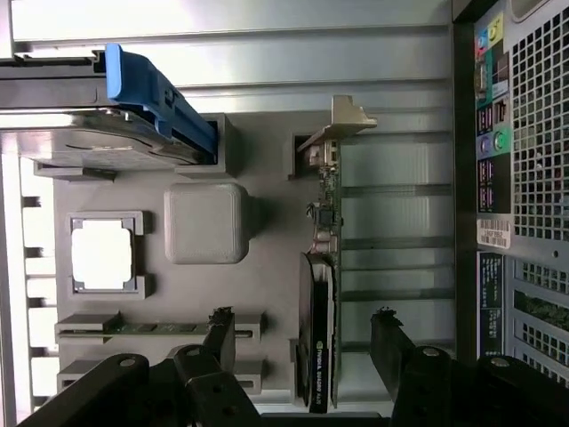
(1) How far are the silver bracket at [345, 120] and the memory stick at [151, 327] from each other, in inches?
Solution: around 8.0 in
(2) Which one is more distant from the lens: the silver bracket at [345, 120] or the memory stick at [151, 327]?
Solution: the memory stick
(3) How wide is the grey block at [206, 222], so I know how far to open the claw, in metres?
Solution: around 0.029 m
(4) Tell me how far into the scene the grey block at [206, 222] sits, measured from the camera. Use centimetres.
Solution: around 12.2 cm
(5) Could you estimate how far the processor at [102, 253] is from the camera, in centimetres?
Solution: around 25.0 cm
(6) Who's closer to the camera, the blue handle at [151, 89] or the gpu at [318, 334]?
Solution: the blue handle
